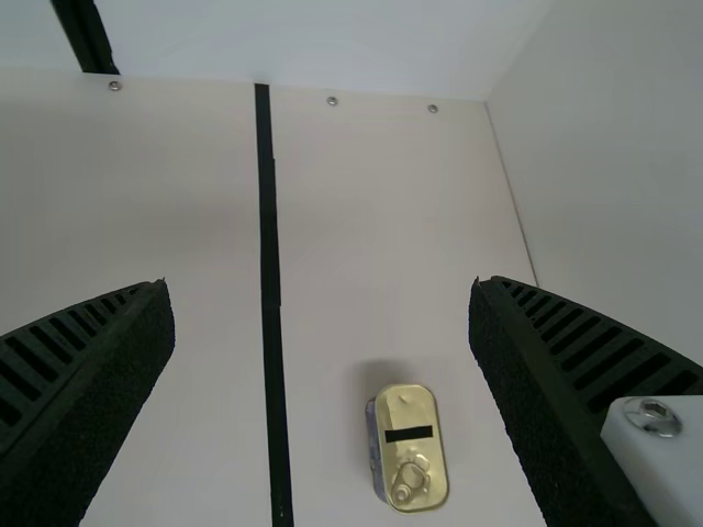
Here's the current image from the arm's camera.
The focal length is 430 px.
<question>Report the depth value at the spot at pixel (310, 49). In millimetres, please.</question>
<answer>Approx. 504 millimetres.</answer>
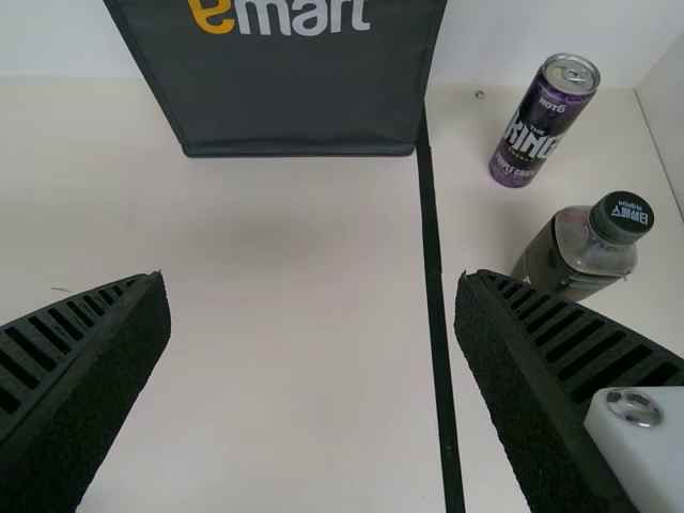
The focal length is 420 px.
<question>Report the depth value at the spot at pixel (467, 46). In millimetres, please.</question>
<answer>Approx. 543 millimetres.</answer>
